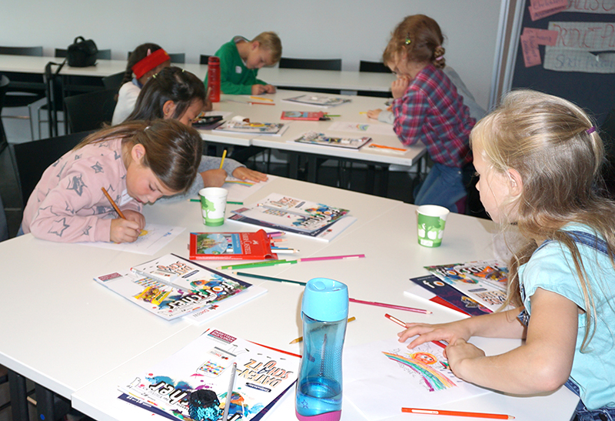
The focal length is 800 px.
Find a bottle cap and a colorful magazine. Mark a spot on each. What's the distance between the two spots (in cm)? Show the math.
Bottle cap: at (325, 300), depth: about 110.9 cm
Colorful magazine: at (180, 291), depth: about 143.8 cm
Difference in the image plane: about 25.5 cm
Depth difference = 143.8 - 110.9 = 32.9 cm
Straight-line distance = sqrt(difference in the image plane^2 + depth difference^2) = sqrt(25.5^2 + 32.9^2) = 41.6 cm
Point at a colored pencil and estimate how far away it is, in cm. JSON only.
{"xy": [390, 305], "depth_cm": 142.8}
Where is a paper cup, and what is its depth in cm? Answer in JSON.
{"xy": [431, 225], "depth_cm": 167.0}
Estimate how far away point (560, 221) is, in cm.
126.3
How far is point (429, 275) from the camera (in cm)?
154.8
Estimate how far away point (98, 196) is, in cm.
171.5
